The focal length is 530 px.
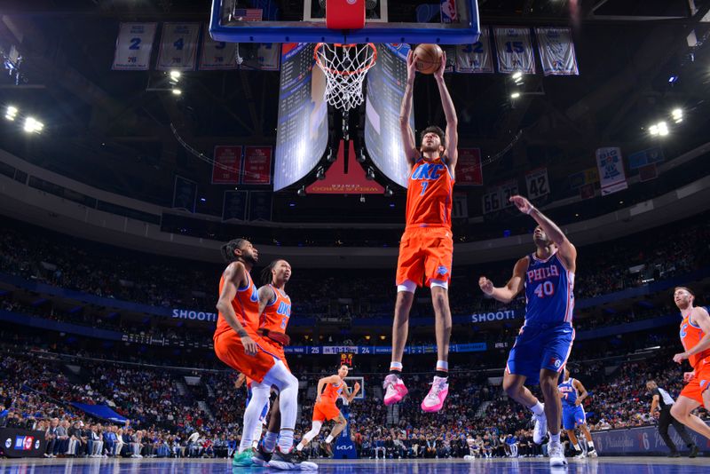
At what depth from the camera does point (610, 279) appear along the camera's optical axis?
115ft

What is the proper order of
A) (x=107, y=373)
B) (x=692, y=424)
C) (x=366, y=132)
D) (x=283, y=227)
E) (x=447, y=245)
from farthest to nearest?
1. (x=283, y=227)
2. (x=107, y=373)
3. (x=366, y=132)
4. (x=692, y=424)
5. (x=447, y=245)

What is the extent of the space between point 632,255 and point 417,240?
3560 centimetres

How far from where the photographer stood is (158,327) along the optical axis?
1537 inches

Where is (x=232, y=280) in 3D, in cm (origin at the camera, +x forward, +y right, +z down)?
(571, -131, 47)

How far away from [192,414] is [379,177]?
1954cm

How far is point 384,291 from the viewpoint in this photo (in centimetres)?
4122

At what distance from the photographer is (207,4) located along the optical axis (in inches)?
797

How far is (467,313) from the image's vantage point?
123 ft

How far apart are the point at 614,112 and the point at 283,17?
66.1 ft

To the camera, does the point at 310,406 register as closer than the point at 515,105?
No

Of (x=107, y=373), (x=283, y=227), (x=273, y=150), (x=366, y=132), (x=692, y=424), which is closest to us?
(x=692, y=424)

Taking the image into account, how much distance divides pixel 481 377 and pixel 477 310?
183 inches

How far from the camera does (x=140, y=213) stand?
3675 cm

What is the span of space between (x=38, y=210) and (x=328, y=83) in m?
25.8

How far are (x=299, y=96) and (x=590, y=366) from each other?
26783mm

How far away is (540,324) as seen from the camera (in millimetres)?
5965

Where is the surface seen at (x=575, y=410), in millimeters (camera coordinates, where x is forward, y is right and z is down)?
(12164, 5022, 3951)

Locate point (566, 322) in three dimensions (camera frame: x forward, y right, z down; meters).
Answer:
(5.98, 2.37, 0.96)

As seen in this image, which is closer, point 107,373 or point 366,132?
point 366,132

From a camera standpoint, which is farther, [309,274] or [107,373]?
[309,274]

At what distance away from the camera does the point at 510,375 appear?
241 inches

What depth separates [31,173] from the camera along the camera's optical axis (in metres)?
31.5
